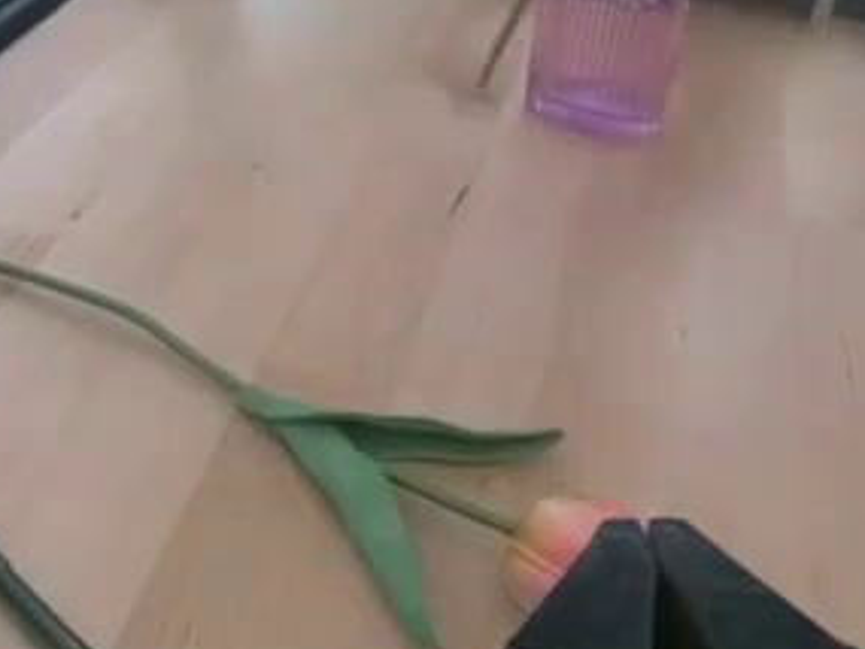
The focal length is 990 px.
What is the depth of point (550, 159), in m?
0.449
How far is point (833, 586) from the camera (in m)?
0.299
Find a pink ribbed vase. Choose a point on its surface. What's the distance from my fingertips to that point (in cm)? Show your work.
Where the fingertips would meet: pixel (634, 577), depth ≈ 10.9 cm
Pink ribbed vase: pixel (608, 40), depth ≈ 44.4 cm
Ahead = object depth − fingertip depth = 44.4 − 10.9 = 33.5 cm
Right of the fingertips ≈ 2.1 cm
Down from the fingertips ≈ -18.5 cm
Straight-line distance = √(ahead² + right² + down²) = √(33.5² + 2.1² + (-18.5)²) = 38.3 cm
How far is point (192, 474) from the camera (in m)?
0.293
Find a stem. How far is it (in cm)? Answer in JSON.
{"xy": [411, 486], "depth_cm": 30.0}
